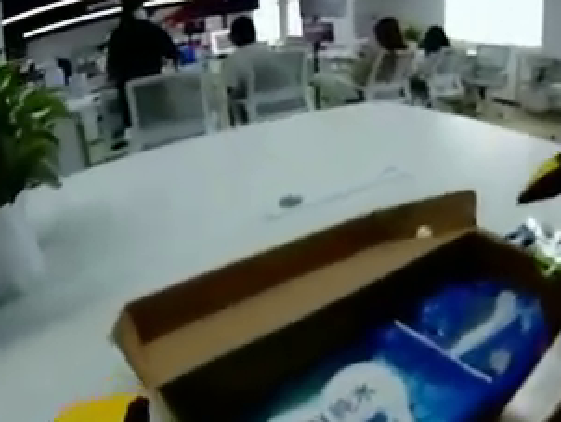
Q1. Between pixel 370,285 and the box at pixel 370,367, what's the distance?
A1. 6cm

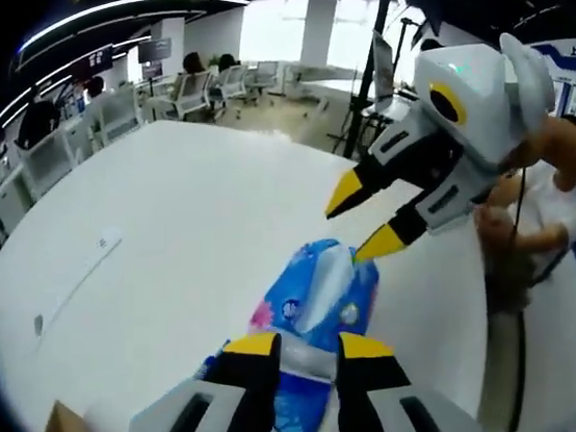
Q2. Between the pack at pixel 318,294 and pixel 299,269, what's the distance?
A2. 3cm

